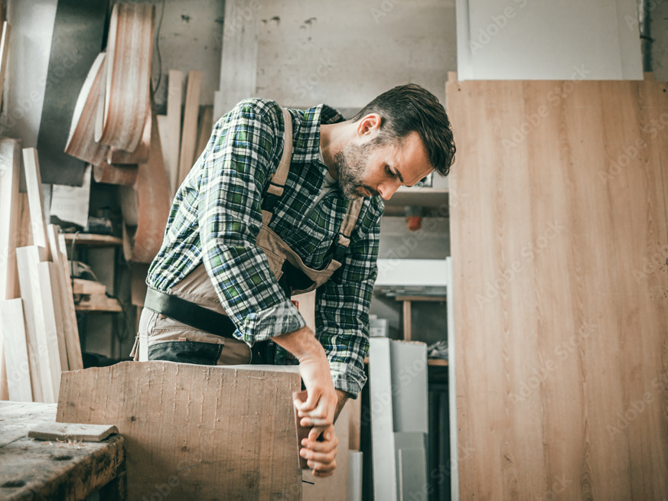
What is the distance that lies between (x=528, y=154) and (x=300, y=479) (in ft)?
6.62

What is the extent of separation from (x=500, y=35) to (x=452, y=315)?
1541 millimetres

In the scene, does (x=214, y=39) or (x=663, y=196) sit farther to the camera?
(x=214, y=39)

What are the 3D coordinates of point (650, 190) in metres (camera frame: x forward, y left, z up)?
(2.35, -1.55, 0.30)

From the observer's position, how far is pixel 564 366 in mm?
2212

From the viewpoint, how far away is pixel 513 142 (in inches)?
95.2

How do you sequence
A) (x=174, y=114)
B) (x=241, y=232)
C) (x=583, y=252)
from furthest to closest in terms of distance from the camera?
(x=174, y=114) → (x=583, y=252) → (x=241, y=232)

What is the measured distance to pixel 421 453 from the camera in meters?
2.39

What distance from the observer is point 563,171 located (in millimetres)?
2378

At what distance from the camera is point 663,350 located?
2.21m

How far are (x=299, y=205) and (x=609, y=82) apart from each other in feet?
6.75

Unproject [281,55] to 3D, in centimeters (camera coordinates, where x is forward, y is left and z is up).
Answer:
(319, 34, 130)

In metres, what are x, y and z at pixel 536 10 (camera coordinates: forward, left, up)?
(2.63, -1.11, 1.32)

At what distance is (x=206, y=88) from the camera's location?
3144 millimetres

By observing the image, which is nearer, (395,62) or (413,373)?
(413,373)

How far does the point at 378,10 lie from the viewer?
3239mm

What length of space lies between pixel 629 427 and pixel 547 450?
38 centimetres

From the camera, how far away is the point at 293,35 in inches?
126

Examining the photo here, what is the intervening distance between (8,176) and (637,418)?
10.7 ft

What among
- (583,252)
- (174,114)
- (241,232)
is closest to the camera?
(241,232)

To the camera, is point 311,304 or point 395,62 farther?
point 395,62

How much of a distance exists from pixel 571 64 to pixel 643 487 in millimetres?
2096

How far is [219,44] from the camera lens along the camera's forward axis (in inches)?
126
